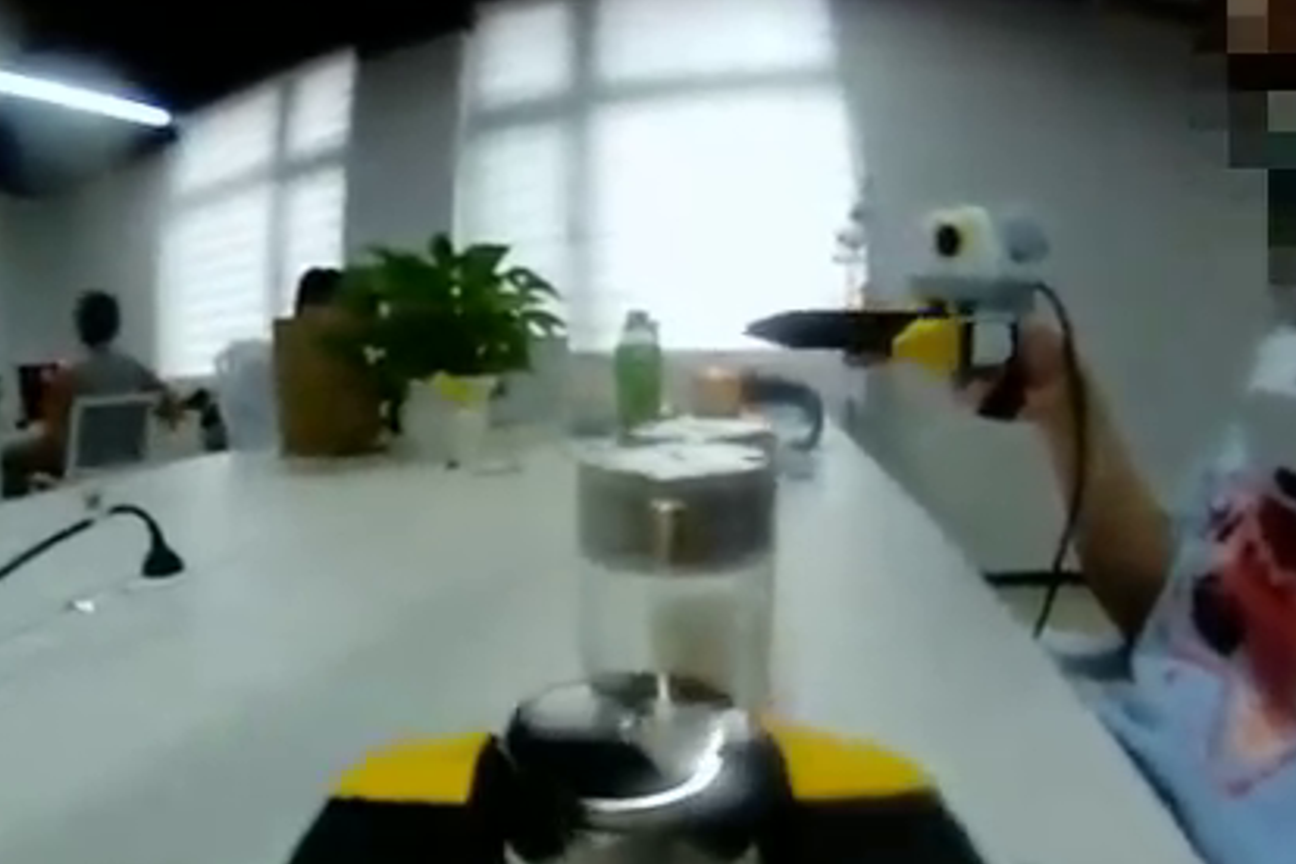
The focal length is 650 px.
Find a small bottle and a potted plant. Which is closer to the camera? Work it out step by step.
Small bottle: pixel (640, 364), depth ≈ 86.6 cm
Potted plant: pixel (446, 317), depth ≈ 97.6 cm
Depths: 86.6 < 97.6
Answer: small bottle
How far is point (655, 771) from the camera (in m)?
0.098
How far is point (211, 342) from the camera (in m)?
3.267
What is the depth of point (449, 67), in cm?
269.0
